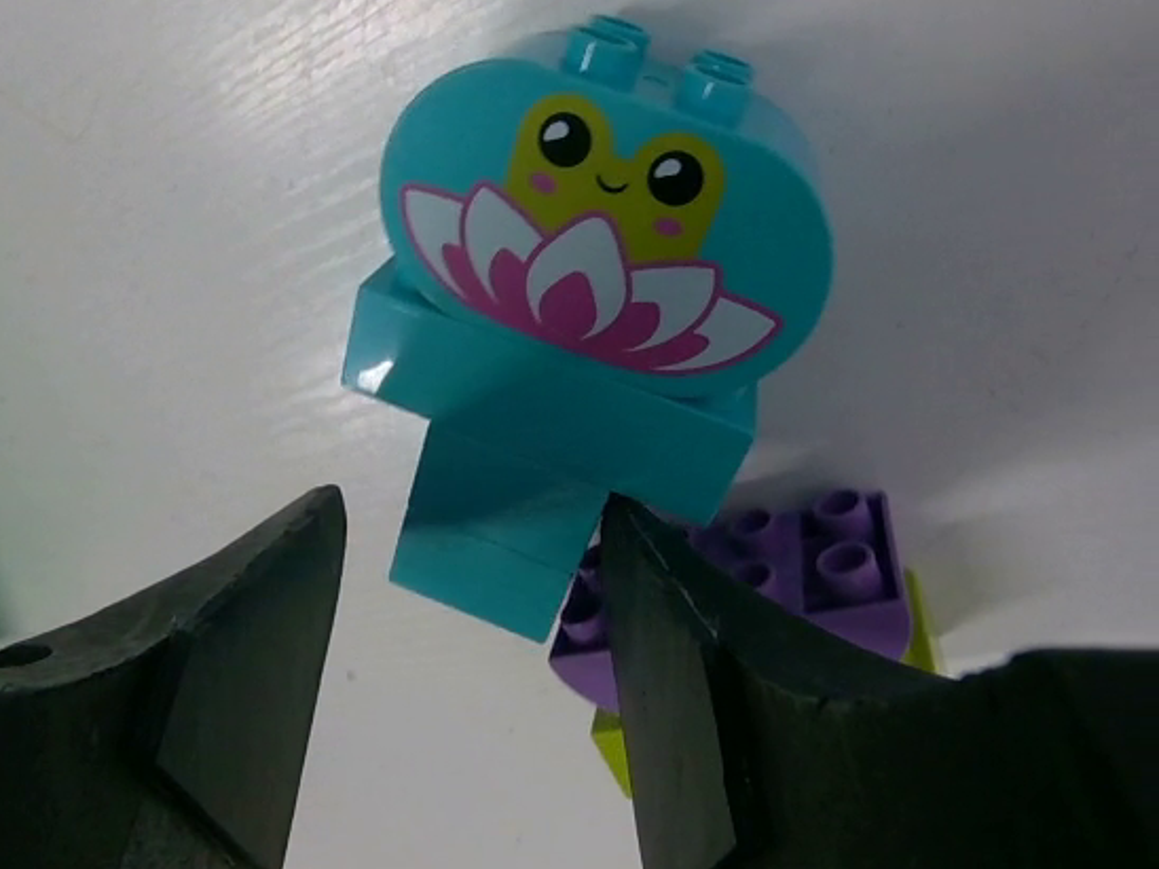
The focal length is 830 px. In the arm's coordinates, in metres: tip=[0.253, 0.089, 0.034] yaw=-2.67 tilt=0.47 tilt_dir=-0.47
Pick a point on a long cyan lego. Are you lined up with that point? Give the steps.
Long cyan lego: at (605, 227)
Where the gripper would land: (469, 510)
Gap right in the picture ≈ 0.024 m
Gap up in the picture ≈ 0.056 m
Picture right, in the arm's axes = (cos(yaw), sin(yaw)) = (cos(-2.67), sin(-2.67)) = (-0.891, -0.454)
Picture up, in the arm's axes = (-sin(yaw), cos(yaw)) = (0.454, -0.891)
Move = gap right * picture right + gap up * picture up = 0.024 * (-0.891, -0.454) + 0.056 * (0.454, -0.891) = (0.004, -0.061) m
New position = tip + move = (0.253, 0.089) + (0.004, -0.061) = (0.257, 0.028) m
Distance to move = sqrt(0.004^2 + (-0.061)^2) = 0.061 m
Lined up (within 0.02 m)? 0.061 >= 0.02, so no
